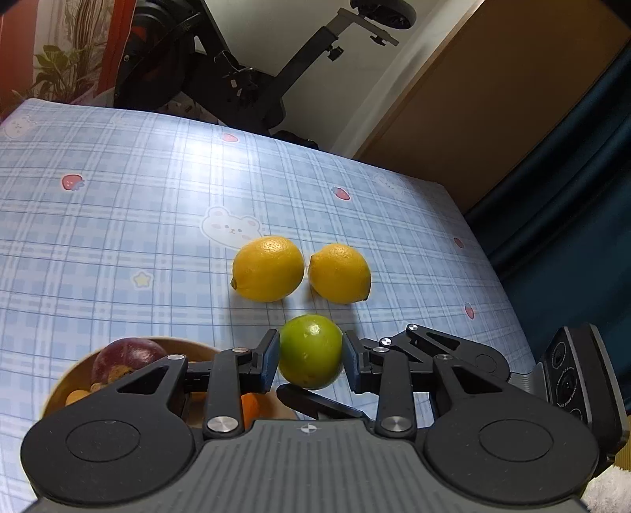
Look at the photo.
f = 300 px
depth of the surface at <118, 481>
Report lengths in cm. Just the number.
3.5
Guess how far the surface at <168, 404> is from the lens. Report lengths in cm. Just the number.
6.6
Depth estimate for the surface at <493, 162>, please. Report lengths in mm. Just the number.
566
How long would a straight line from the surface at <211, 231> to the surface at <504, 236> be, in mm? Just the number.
679
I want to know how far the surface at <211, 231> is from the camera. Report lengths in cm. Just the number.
27.7
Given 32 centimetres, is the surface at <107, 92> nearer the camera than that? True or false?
false
